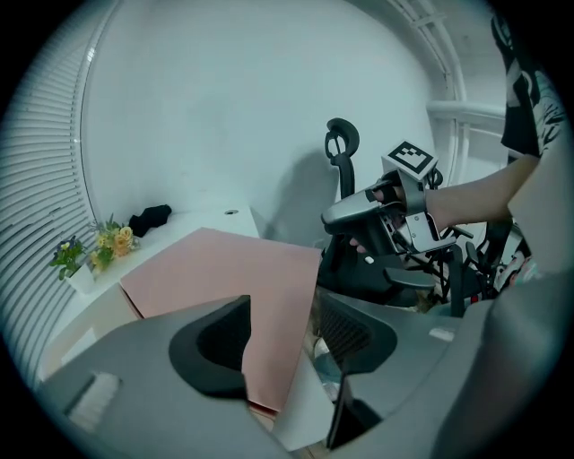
<question>Say how much deeper the spot at pixel (300, 148) sits than the spot at pixel (231, 127). Report lengths in inches.</question>
<answer>6.3</answer>
<question>Could you estimate how far the spot at pixel (407, 180) is from the camera? Report lengths in inches.</question>
<answer>5.1</answer>
<question>Depth of the spot at pixel (181, 328) from the viewer? Report lengths in inches.</question>
<answer>1.6</answer>
<question>Could you estimate how far the spot at pixel (310, 128) is from the camera? Report lengths in inches.</question>
<answer>25.9</answer>
<question>Quick check: how far is the spot at pixel (300, 148) from the spot at pixel (310, 128)? Report lengths in inches.</question>
<answer>5.3</answer>
<question>Tell me the distance from the viewpoint to the spot at pixel (220, 232). Report lengths in inches.</question>
<answer>12.2</answer>
<question>camera to the spot at pixel (358, 168) distance pls
Report lengths in inches.</question>
<answer>33.6</answer>
